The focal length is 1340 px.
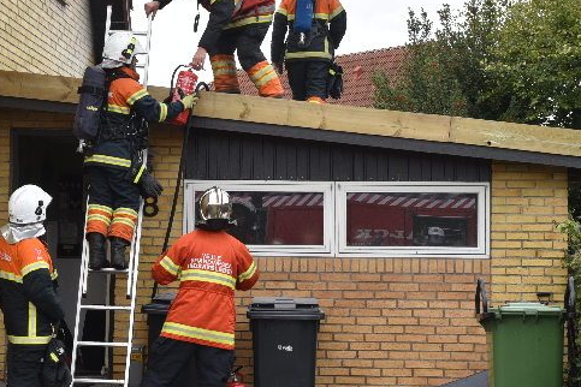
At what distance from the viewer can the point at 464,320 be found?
11.9 meters

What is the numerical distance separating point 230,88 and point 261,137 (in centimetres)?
125

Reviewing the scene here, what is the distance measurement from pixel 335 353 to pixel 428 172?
1.81m

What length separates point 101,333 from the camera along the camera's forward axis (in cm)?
1449

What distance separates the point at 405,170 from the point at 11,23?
4268 mm

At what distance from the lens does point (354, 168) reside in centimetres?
1204

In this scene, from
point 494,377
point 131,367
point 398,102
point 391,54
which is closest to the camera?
point 494,377

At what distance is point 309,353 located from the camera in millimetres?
11053

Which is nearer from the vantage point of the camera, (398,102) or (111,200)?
(111,200)

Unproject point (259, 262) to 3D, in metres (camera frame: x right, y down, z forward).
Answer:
(-0.28, 0.62, 12.08)

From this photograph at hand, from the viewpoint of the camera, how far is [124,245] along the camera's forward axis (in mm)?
11161

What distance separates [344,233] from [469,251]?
1117mm

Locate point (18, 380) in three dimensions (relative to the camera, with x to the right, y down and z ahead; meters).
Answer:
(-2.04, 1.40, 10.04)

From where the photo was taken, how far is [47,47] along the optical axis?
14.9 m

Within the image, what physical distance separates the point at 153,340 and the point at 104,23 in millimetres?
8075

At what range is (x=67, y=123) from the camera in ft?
39.6

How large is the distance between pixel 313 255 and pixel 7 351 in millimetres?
2847

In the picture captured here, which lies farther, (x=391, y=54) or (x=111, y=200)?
(x=391, y=54)

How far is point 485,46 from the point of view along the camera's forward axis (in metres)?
27.0

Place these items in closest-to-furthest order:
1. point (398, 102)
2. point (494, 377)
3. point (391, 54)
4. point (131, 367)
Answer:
point (494, 377) → point (131, 367) → point (398, 102) → point (391, 54)

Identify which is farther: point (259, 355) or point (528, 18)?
point (528, 18)

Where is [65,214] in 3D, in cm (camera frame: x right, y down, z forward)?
(-244, 23, 1449)

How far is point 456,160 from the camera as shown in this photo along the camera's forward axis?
471 inches
